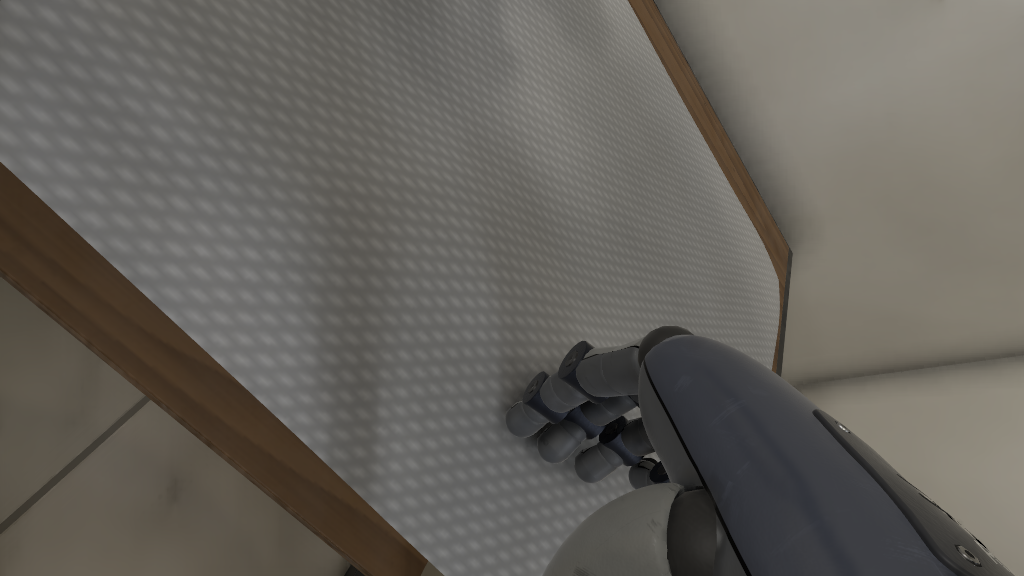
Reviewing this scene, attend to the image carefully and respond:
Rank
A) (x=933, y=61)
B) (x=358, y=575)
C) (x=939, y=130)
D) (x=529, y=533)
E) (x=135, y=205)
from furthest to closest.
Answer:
1. (x=358, y=575)
2. (x=939, y=130)
3. (x=933, y=61)
4. (x=529, y=533)
5. (x=135, y=205)

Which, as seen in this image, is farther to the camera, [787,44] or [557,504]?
[787,44]

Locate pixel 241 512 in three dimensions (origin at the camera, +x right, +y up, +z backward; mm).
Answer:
(-276, -229, -547)

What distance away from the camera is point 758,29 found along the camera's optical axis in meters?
0.48

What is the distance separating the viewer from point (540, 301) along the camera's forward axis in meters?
0.24

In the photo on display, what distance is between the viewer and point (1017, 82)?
427 mm

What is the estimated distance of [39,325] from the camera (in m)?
0.47

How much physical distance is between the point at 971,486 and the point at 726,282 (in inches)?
13.34

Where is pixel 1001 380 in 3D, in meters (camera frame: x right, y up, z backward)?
(0.509, -0.096, -0.558)

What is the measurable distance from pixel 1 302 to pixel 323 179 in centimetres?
47.1

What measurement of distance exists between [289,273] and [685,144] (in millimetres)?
343

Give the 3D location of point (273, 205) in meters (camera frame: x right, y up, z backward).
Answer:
(-0.075, 0.026, -0.169)

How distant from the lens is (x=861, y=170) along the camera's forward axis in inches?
20.26

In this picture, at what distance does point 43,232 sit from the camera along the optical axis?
0.40 metres

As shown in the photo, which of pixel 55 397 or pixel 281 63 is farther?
pixel 55 397

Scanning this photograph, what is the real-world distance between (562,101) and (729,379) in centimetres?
23.7

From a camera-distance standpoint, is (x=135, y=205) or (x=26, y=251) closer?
(x=135, y=205)

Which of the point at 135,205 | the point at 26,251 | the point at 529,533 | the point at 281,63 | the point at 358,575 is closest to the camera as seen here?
the point at 135,205

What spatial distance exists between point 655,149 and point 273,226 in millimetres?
288

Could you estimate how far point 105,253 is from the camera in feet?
0.49

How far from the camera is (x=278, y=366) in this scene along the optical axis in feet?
0.56

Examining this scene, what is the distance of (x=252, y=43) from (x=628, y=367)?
15.7cm

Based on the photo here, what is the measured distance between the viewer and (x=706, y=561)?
84mm
